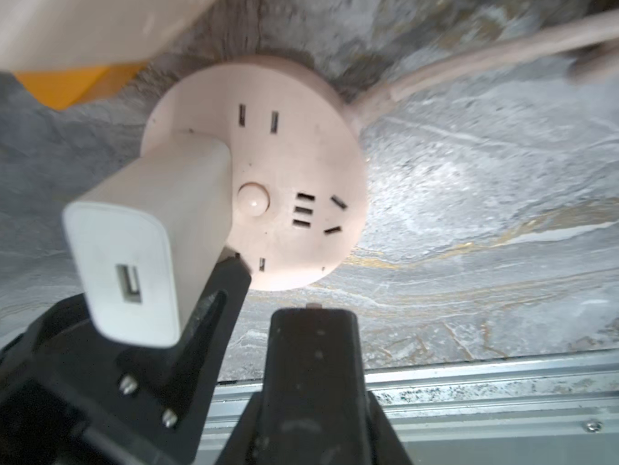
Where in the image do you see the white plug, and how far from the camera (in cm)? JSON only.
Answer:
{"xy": [147, 232], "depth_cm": 7.7}

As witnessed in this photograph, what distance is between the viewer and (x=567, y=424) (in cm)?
23.3

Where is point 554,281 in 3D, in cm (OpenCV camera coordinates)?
(14.5, 2.7, 17.7)

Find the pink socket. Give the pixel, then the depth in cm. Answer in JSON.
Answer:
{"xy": [293, 157], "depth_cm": 12.4}

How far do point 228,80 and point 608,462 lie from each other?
0.39 meters

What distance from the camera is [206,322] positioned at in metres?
0.14

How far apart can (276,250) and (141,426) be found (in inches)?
3.14

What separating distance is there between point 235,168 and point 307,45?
0.192 ft

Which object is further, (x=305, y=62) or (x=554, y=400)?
(x=554, y=400)

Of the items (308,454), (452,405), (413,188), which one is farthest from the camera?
(452,405)

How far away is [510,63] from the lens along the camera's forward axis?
4.89 inches

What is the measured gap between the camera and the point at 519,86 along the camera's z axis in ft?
0.43

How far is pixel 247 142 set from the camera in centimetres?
12.5

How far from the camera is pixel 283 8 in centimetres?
12.8

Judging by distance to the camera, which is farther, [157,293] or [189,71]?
[189,71]

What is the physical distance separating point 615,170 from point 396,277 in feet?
0.38

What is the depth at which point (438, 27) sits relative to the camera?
0.409 feet

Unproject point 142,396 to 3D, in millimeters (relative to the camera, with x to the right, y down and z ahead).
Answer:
(-60, 55, 110)

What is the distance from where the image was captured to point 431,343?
0.690 ft
